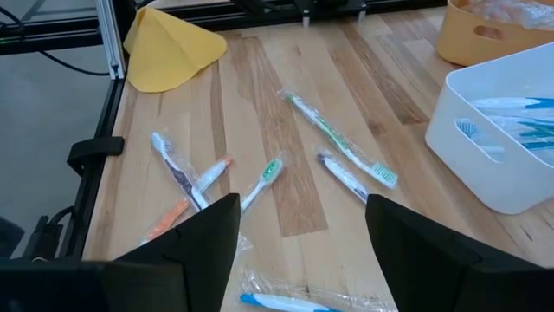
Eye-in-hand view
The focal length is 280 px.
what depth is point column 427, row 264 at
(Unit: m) 0.070
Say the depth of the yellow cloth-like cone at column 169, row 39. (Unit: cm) 39.7
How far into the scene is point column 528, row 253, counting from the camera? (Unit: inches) 9.9
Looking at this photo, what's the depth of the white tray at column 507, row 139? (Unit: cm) 23.1
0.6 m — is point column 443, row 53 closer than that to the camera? yes
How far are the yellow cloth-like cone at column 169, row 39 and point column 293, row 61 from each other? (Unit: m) 0.187
